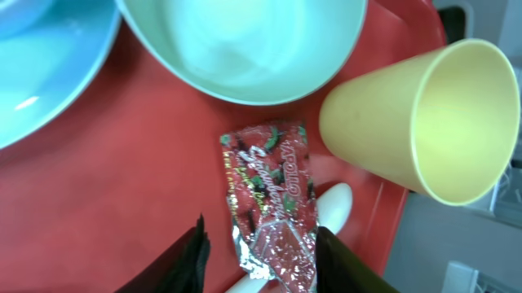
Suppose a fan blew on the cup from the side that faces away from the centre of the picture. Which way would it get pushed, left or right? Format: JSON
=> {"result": "left"}
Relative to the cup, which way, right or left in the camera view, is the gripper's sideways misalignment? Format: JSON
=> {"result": "left"}
